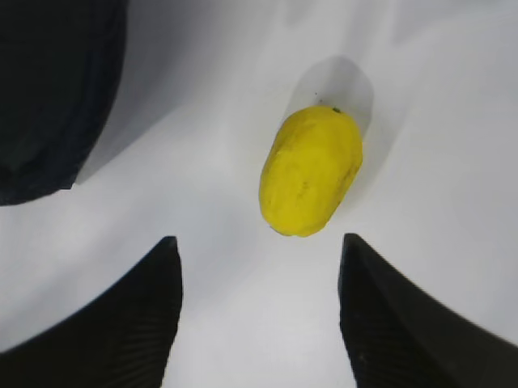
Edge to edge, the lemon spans 4.2 centimetres.
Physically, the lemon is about 6.5 centimetres in length.
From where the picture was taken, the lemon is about 18.0 centimetres away.
